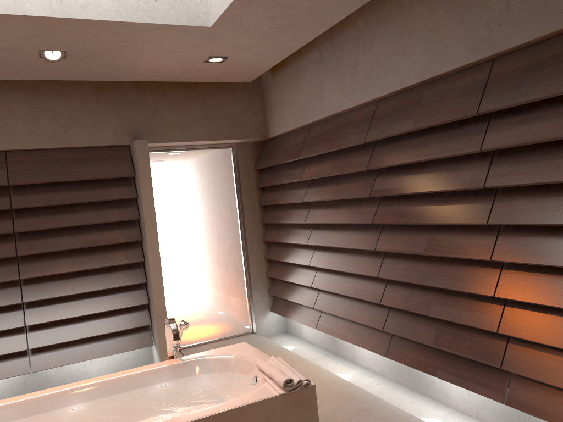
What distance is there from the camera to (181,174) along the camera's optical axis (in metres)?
4.84

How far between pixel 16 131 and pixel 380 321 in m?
3.24

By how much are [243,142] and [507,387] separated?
11.1 ft

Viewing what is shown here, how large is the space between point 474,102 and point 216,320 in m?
3.39

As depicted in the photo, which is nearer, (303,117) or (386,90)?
(386,90)

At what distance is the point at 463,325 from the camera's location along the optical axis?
2842 millimetres

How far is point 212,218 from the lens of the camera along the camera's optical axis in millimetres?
4970

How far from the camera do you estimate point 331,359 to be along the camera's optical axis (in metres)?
4.29

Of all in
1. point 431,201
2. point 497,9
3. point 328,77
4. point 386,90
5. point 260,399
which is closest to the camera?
point 260,399

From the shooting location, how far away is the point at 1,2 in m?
2.56

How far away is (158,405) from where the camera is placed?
8.02 feet

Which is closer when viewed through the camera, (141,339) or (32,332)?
(32,332)

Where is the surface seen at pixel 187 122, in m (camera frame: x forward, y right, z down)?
(4.58, -0.88, -0.83)

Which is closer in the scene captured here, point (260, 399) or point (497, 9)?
point (260, 399)

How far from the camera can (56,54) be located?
330cm

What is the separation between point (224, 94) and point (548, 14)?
3.12m

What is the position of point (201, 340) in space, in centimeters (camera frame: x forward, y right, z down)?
(490, -80, 130)

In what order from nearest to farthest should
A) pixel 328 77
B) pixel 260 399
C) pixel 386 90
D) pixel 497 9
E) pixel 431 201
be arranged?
1. pixel 260 399
2. pixel 497 9
3. pixel 431 201
4. pixel 386 90
5. pixel 328 77

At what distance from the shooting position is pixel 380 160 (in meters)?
3.28

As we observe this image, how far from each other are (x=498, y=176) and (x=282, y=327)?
10.9ft

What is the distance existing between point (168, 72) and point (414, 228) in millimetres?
2332

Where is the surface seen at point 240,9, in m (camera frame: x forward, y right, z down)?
(2.83, -0.24, -1.17)

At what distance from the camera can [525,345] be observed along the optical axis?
2467 mm
